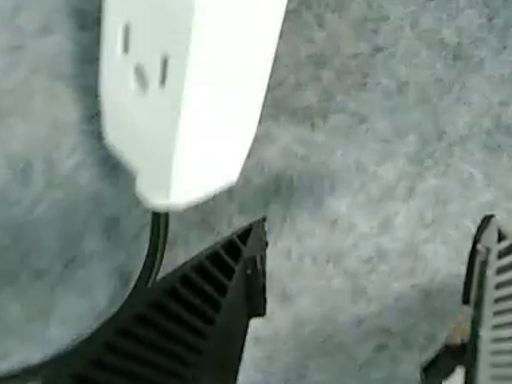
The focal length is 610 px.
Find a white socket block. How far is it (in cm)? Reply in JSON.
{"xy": [186, 59], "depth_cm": 10.6}
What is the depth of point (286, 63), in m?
0.138
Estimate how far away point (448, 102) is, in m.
0.149
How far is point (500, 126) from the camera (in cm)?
15.5
